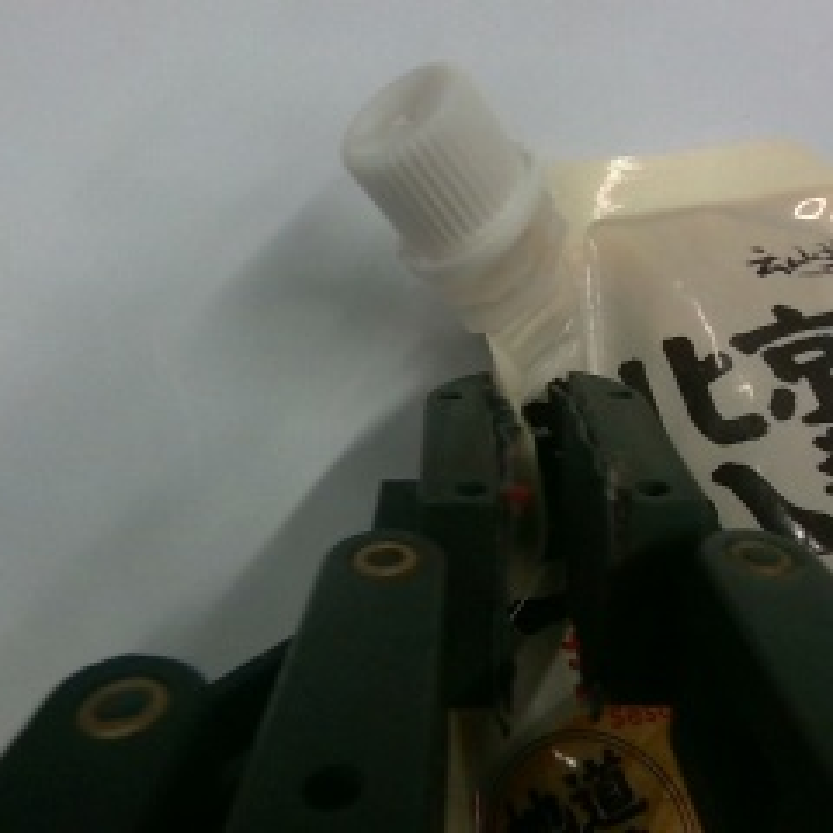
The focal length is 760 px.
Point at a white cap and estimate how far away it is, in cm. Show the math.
Position in the image: (435, 161)
Endpoints: (387, 213), (501, 127)
Apparent span = sqrt((501 - 387)^2 + (213 - 127)^2) = 143 px
Real span ≈ 1.7 cm
Distance = focal length * real span / apparent span = 760 * 1.7 / 143 = 9.0 cm
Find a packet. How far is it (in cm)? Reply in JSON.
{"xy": [685, 272], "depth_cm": 10.0}
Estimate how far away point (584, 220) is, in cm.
10.3
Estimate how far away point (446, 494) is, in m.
0.071
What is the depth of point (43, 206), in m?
0.119
